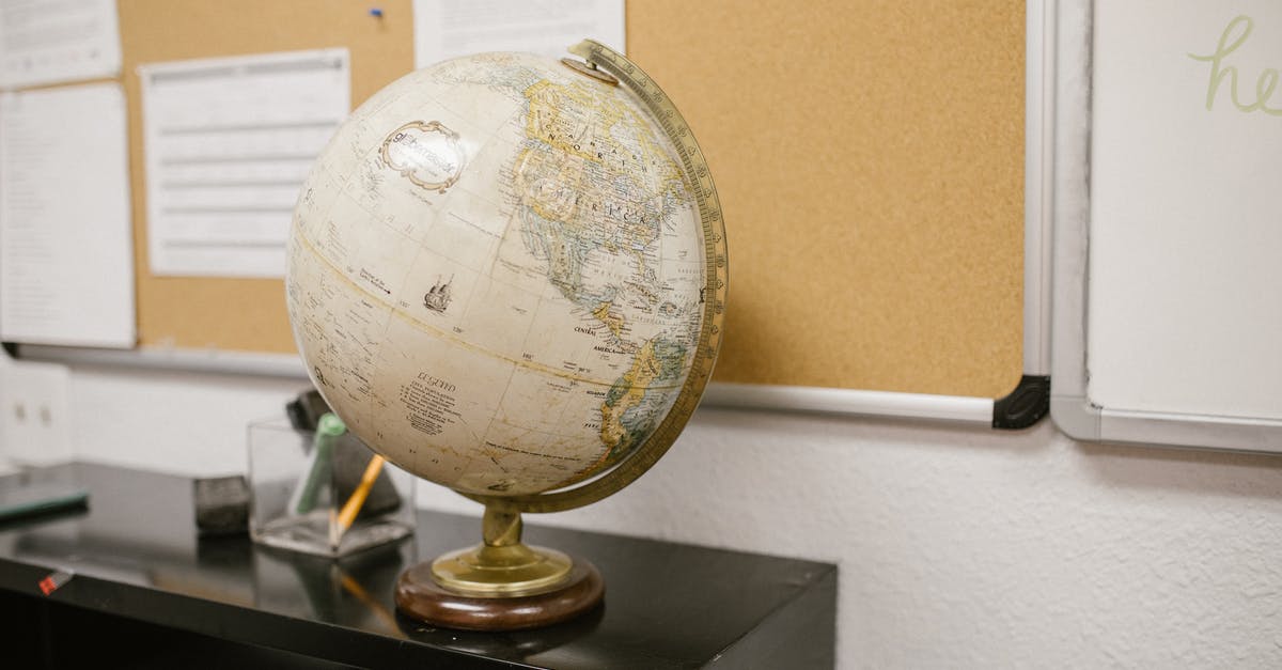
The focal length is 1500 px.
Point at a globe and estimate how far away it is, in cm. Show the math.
Location: (513, 276)
Opposite edges: (498, 534), (505, 52)
Span in pixels = sqrt((505 - 498)^2 + (534 - 52)^2) = 482 px
Real span ≈ 31.2 cm
Distance = focal length * real span / span in pixels = 1500 * 31.2 / 482 = 97.1 cm
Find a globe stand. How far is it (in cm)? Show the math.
Location: (499, 581)
Opposite edges: (396, 589), (598, 576)
Span in pixels = sqrt((598 - 396)^2 + (589 - 576)^2) = 202 px
Real span ≈ 14.5 cm
Distance = focal length * real span / span in pixels = 1500 * 14.5 / 202 = 107.7 cm
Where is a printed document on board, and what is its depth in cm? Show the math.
Location: (233, 154)
Opposite edges: (169, 275), (290, 51)
Span in pixels = sqrt((290 - 169)^2 + (275 - 51)^2) = 255 px
Real span ≈ 25.3 cm
Distance = focal length * real span / span in pixels = 1500 * 25.3 / 255 = 148.8 cm
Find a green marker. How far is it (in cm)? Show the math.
Location: (318, 464)
Opposite edges: (299, 514), (334, 415)
Span in pixels = sqrt((334 - 299)^2 + (514 - 415)^2) = 105 px
Real span ≈ 8.9 cm
Distance = focal length * real span / span in pixels = 1500 * 8.9 / 105 = 127.1 cm
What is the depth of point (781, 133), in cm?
120.0
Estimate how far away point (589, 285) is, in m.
0.95
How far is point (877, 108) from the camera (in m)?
1.16
